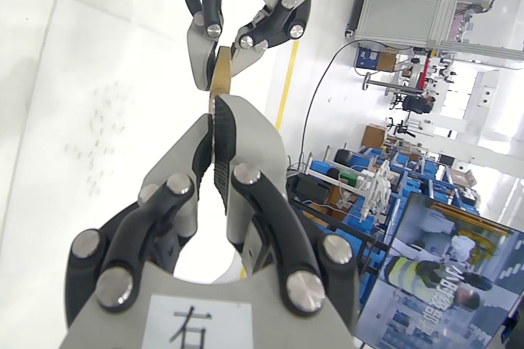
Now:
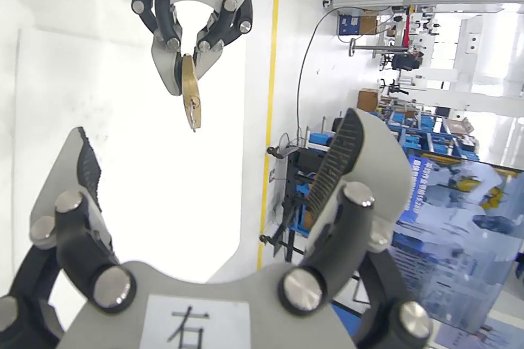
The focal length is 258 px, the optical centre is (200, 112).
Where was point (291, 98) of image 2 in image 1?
[299, 122]
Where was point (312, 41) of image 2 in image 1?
[328, 68]
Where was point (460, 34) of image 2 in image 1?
[474, 86]
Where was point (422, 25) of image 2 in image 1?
[439, 71]
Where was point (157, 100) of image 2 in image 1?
[178, 98]
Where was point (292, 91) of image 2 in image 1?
[301, 115]
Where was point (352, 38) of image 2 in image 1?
[368, 72]
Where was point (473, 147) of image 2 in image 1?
[474, 201]
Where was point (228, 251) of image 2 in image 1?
[219, 268]
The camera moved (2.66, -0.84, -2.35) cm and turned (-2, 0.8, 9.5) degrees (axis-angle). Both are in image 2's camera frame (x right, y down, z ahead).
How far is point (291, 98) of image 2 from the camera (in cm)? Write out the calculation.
Match in image 1: (299, 122)
Lens distortion: small
With the camera's turn undone = (299, 122) rotated by (2, -0.8, -9.5) degrees = (294, 97)
Parallax in x = 294 − 291 = 3 px, too small to triangulate
Depth ≈ 277.4 cm
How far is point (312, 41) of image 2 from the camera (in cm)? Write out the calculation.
Match in image 1: (328, 68)
Lens distortion: small
With the camera's turn undone = (328, 68) rotated by (2, -0.8, -9.5) degrees = (315, 39)
Parallax in x = 315 − 312 = 3 px, too small to triangulate
Depth ≈ 297.3 cm
